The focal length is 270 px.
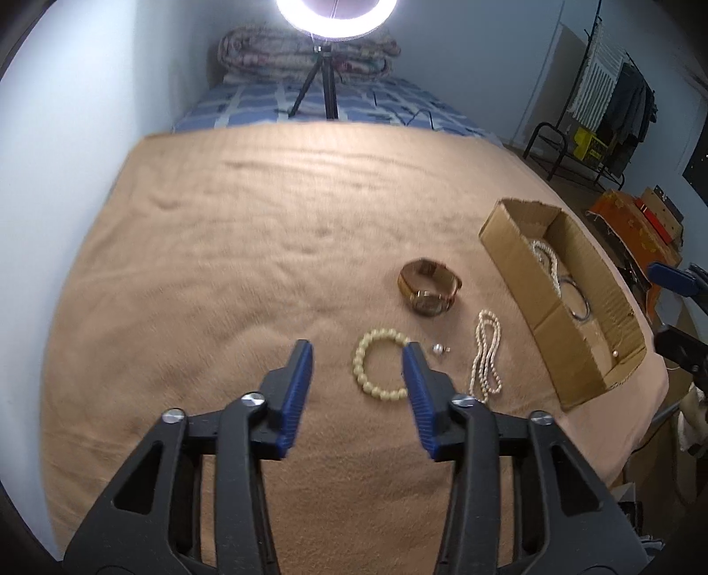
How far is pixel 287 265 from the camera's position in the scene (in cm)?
26.0

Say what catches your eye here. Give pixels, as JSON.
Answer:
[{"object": "bracelet", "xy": [381, 365]}]

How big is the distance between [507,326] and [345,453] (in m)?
0.20

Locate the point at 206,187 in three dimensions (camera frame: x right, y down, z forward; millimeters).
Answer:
(-204, -126, 322)

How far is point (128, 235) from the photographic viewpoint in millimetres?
246

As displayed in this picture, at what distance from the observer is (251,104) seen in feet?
2.04

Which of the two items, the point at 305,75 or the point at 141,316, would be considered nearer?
the point at 141,316

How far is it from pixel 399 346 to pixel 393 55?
3.927 ft

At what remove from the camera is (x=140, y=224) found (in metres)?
0.26

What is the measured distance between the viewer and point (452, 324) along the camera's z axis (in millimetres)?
247

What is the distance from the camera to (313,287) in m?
0.25

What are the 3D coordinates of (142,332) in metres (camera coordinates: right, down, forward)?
(-0.189, 0.048, 0.185)

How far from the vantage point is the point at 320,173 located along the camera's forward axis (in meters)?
0.38

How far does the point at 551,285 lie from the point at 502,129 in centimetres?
221.5

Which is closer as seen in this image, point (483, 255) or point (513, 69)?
point (483, 255)

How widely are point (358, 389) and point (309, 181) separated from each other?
28.1 centimetres

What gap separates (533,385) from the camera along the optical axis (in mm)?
213

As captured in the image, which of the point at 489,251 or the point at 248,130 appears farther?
the point at 248,130
